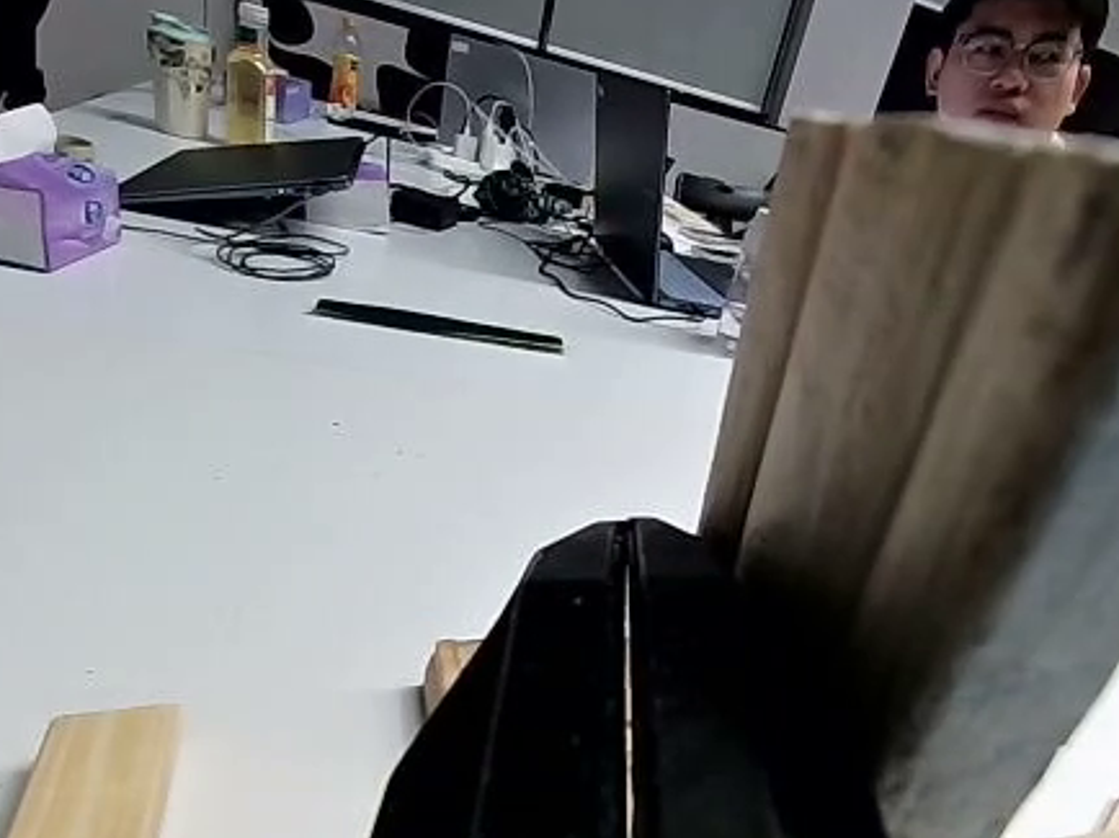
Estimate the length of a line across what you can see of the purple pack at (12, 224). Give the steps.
True size ≈ 7.5 cm
Edges: (12, 161), (12, 264)
Size in pixels = 264 − 161 = 103 px
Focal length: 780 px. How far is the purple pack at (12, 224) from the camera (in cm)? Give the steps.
Distance = focal length × true size / size in pixels = 780 × 7.5 / 103 = 56.8 cm
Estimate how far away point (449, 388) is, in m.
0.59
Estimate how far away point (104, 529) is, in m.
0.35
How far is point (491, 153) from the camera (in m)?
1.39
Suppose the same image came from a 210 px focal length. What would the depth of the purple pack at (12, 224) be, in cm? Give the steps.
Distance = focal length × true size / size in pixels = 210 × 7.5 / 103 = 15.3 cm
